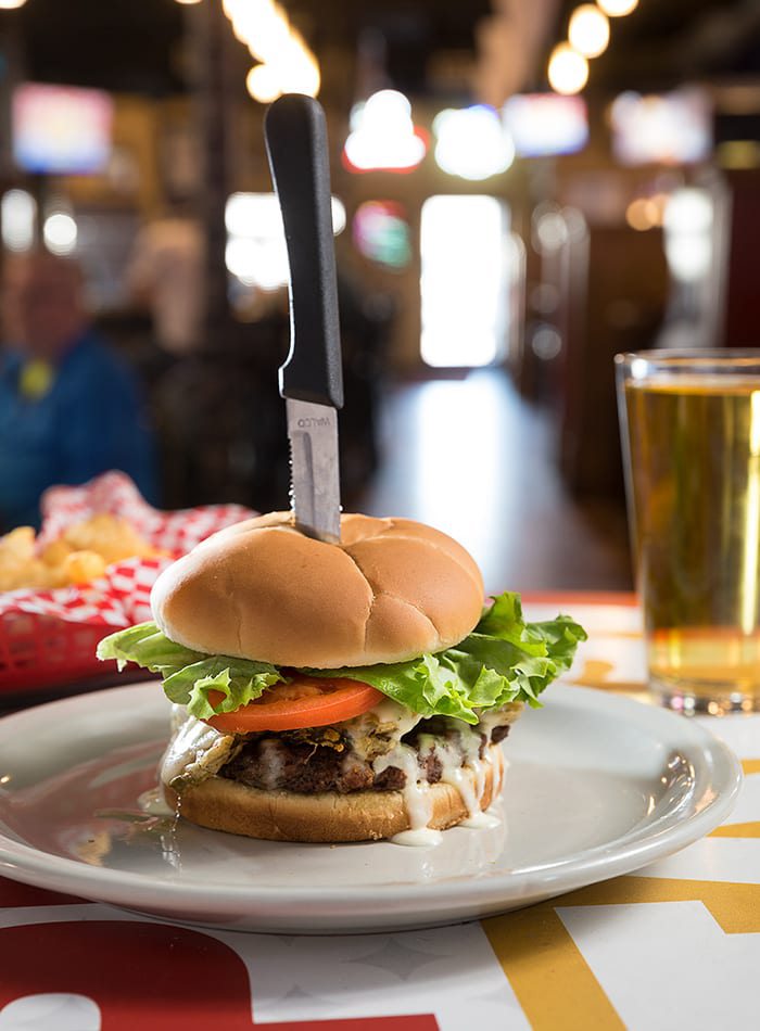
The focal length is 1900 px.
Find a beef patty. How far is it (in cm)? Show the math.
Pixel: (338, 760)
Endpoints: (218, 773), (505, 736)
Size in the image = sqrt((505 - 218)^2 + (773 - 736)^2) = 289 px
Physical size: about 9.6 cm
Distance from the camera = focal length * physical size / size in the image = 1900 * 9.6 / 289 = 63.1 cm
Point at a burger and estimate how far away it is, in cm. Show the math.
Pixel: (339, 678)
Endpoints: (98, 652), (557, 675)
Size in the image = sqrt((557 - 98)^2 + (675 - 652)^2) = 460 px
Physical size: about 15.3 cm
Distance from the camera = focal length * physical size / size in the image = 1900 * 15.3 / 460 = 63.2 cm
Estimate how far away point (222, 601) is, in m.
0.63
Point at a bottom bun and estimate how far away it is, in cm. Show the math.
Pixel: (323, 810)
Endpoints: (179, 813), (498, 793)
Size in the image = sqrt((498 - 179)^2 + (813 - 793)^2) = 320 px
Physical size: about 10.5 cm
Distance from the camera = focal length * physical size / size in the image = 1900 * 10.5 / 320 = 62.3 cm
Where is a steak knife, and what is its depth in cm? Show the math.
Pixel: (309, 312)
Endpoints: (296, 93), (323, 539)
Size in the image = sqrt((323 - 296)^2 + (539 - 93)^2) = 447 px
Physical size: about 15.0 cm
Distance from the camera = focal length * physical size / size in the image = 1900 * 15.0 / 447 = 63.8 cm
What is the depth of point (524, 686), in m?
0.66
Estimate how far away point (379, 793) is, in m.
0.63
